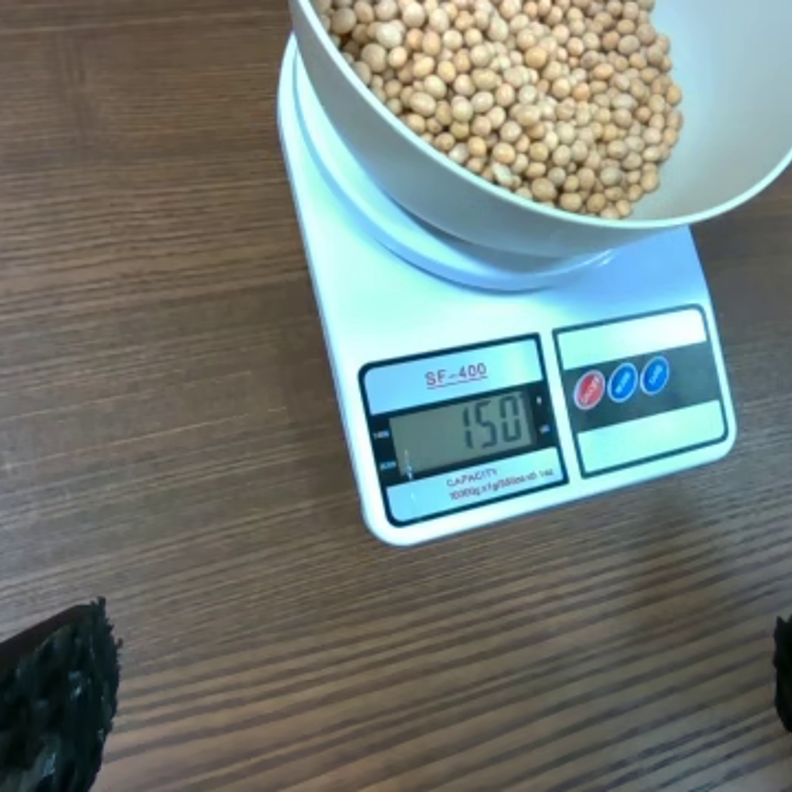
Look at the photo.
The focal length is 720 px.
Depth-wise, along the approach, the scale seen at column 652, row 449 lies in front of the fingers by sixteen centimetres.
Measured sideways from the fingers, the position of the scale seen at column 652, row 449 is seven centimetres right.
